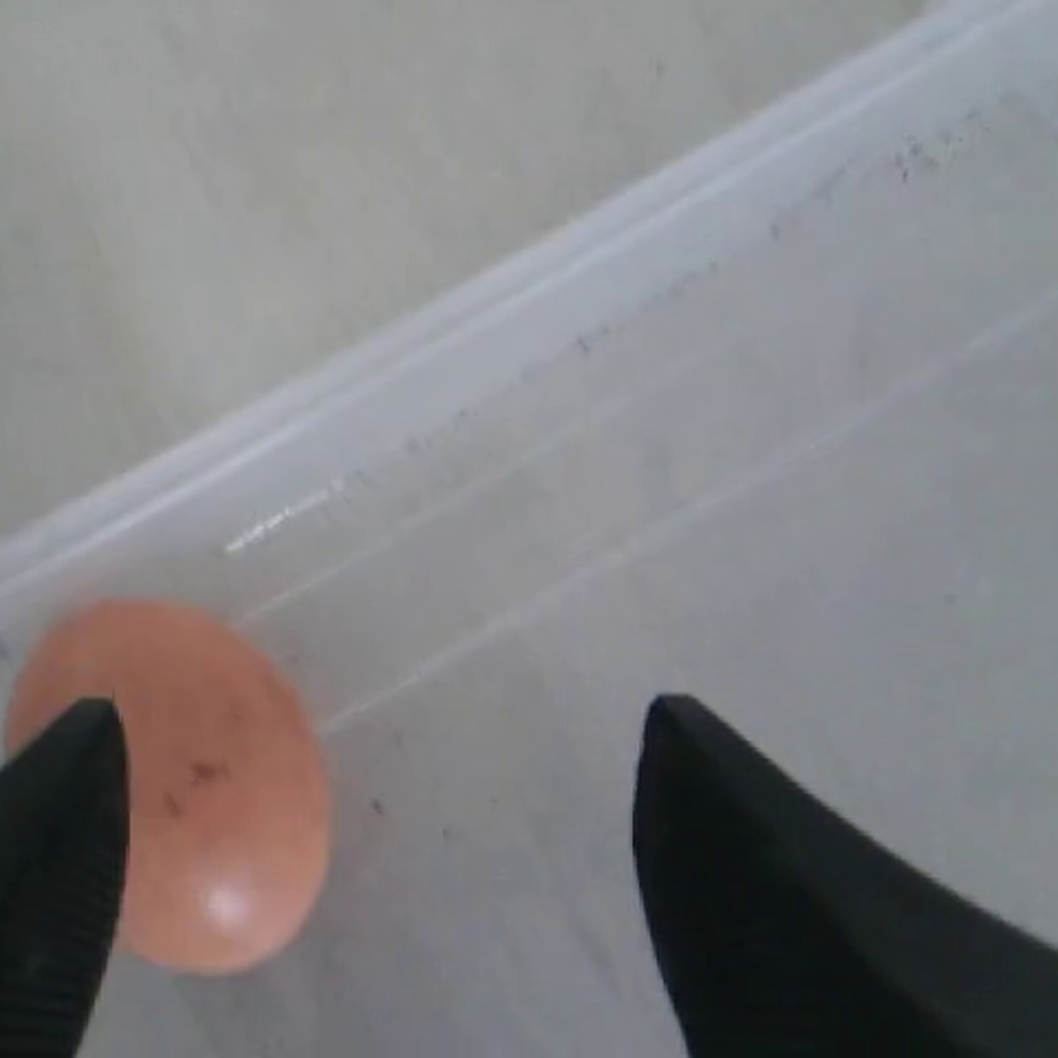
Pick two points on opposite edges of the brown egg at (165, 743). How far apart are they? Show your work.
Physical size: about 5.3 cm
Endpoints: (88, 611), (283, 944)
Size in pixels = sqrt((283 - 88)^2 + (944 - 611)^2) = 386 px
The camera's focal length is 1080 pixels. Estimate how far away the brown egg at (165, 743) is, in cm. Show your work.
Distance from the camera = focal length * physical size / size in pixels = 1080 * 5.3 / 386 = 14.8 cm
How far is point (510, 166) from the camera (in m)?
0.205
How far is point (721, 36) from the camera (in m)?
0.209
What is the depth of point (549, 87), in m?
0.208
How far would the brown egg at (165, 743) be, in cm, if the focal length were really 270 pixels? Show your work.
Distance from the camera = focal length * physical size / size in pixels = 270 * 5.3 / 386 = 3.7 cm
